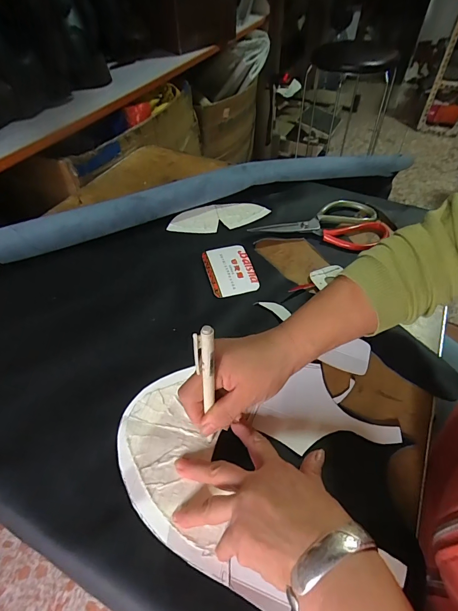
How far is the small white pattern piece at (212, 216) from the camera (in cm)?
53.2
